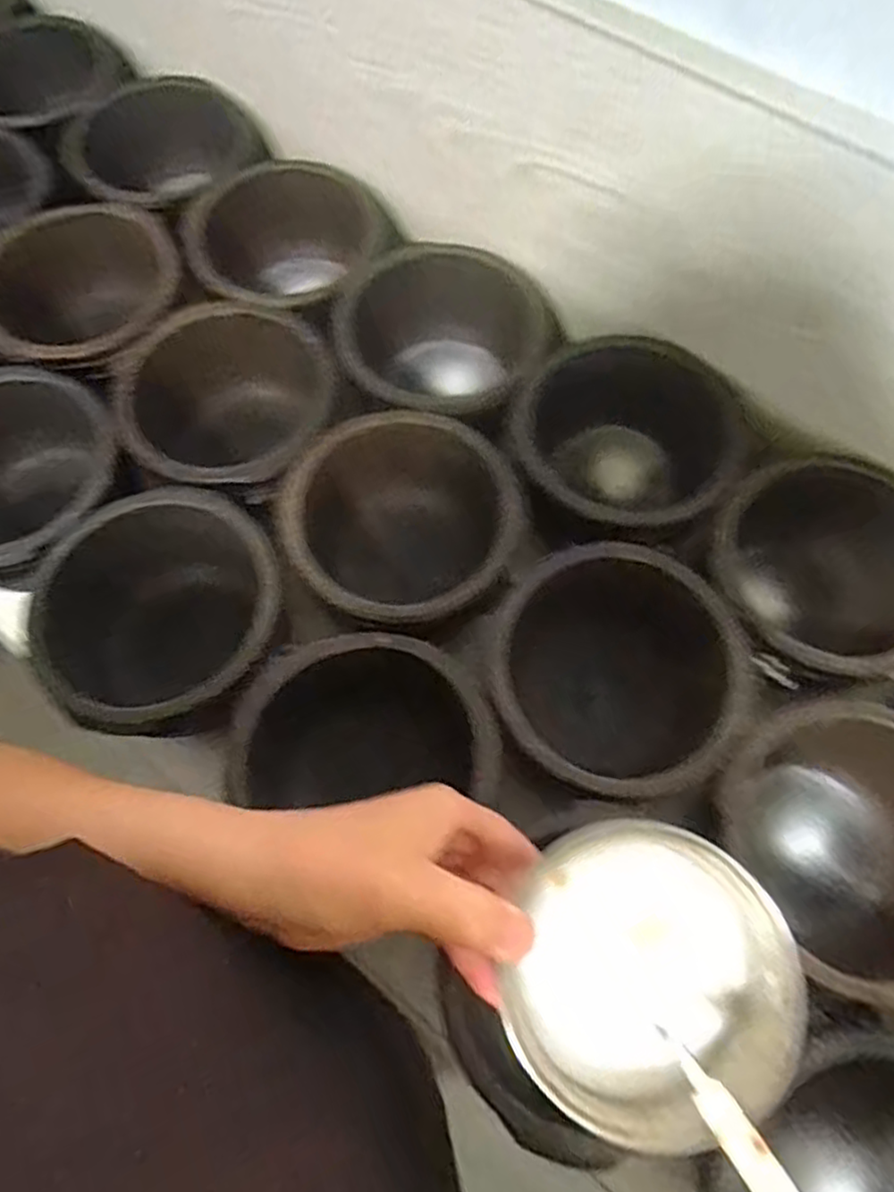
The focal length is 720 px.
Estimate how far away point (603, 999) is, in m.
0.255
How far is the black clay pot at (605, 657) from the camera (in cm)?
44.3
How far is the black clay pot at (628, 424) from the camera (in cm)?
50.5
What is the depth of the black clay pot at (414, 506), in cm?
48.2
